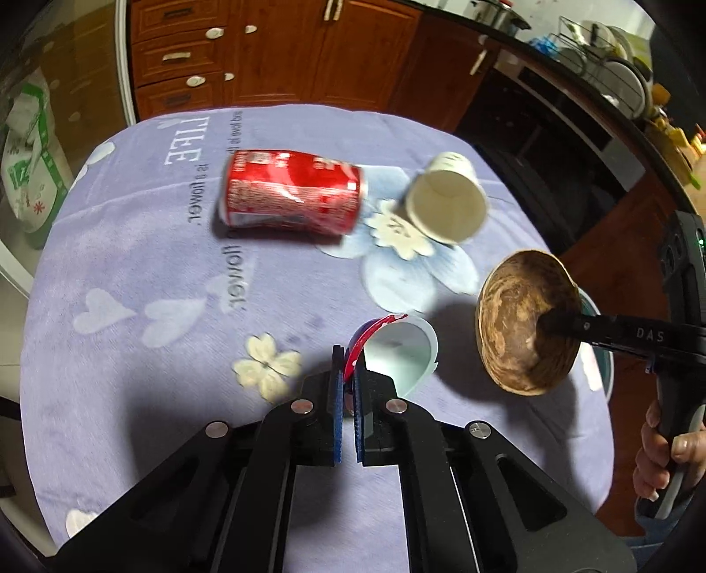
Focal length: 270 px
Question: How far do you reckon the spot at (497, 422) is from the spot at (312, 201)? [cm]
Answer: Approximately 21.0 centimetres.

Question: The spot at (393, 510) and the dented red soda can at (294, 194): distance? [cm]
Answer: About 20.9 centimetres.

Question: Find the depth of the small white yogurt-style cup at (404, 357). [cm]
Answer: 14.0 centimetres from the camera.

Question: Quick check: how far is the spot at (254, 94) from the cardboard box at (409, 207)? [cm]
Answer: I don't see a cardboard box.

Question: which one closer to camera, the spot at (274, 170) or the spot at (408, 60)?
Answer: The spot at (274, 170) is nearer.

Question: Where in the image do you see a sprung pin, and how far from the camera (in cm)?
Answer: I don't see a sprung pin.

